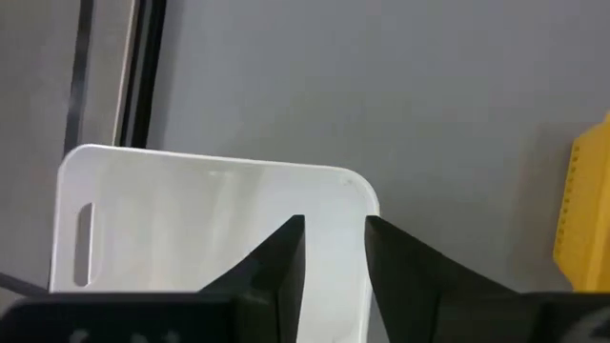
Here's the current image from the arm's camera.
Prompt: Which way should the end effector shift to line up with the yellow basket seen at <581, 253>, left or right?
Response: Right, as far as I can tell.

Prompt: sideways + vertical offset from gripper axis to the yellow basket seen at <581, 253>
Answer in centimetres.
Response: It's 16.6cm to the right and 6.0cm down.

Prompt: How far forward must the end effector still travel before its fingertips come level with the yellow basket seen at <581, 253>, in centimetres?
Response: 7.1cm from the fingertips.

